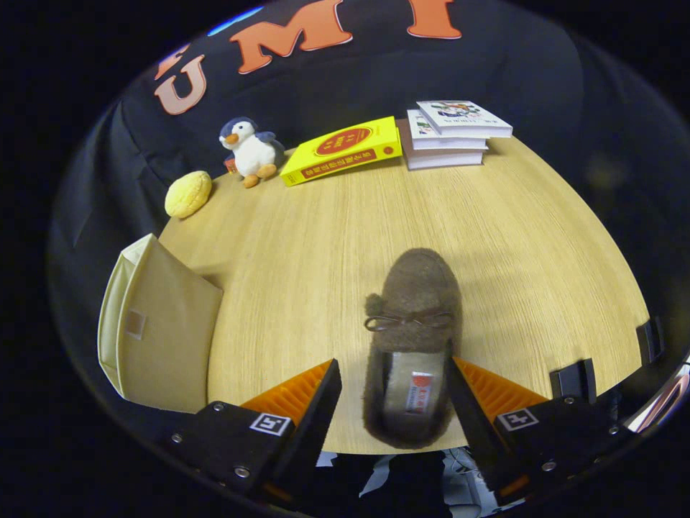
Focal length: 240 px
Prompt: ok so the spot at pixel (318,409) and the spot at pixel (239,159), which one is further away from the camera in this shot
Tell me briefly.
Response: The farther one is the spot at pixel (239,159).

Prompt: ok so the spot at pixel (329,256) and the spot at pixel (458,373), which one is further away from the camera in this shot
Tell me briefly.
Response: The farther one is the spot at pixel (329,256).

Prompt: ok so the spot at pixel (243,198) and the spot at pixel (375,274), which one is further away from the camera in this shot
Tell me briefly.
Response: The farther one is the spot at pixel (243,198).

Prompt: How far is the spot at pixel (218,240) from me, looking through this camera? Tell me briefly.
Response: Roughly 0.466 meters.

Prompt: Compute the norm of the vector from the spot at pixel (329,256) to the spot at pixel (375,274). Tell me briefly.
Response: Around 0.079 meters, point to point.

